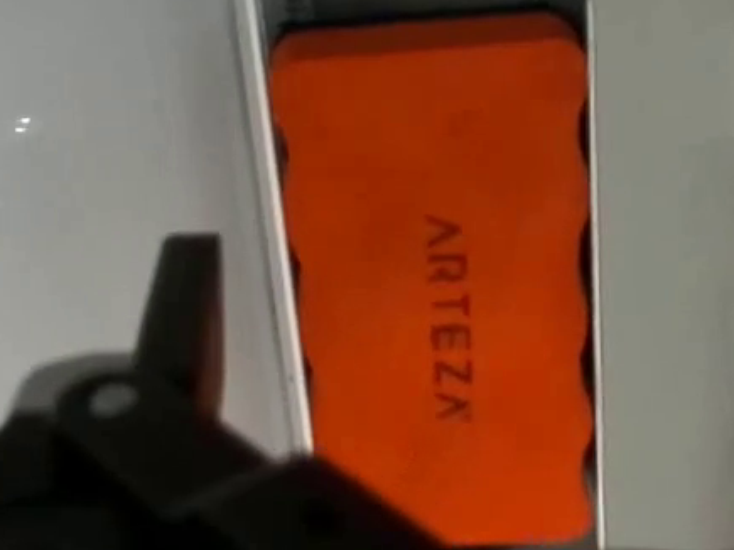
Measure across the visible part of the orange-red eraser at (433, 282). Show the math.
Physical size ≈ 5.3 cm
Edges: (298, 291), (583, 274)
Size in the image = √((583 − 298)² + (291 − 274)²) = 286 px
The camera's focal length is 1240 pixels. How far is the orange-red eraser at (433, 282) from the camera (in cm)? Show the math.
Depth = focal length × physical size ÷ size in the image = 1240 × 5.3 ÷ 286 = 23.0 cm
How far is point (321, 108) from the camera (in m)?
0.222
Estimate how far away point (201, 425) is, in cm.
11.1
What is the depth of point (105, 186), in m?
0.220
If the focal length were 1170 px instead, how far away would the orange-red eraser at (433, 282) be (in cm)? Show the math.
Depth = focal length × physical size ÷ size in the image = 1170 × 5.3 ÷ 286 = 21.7 cm
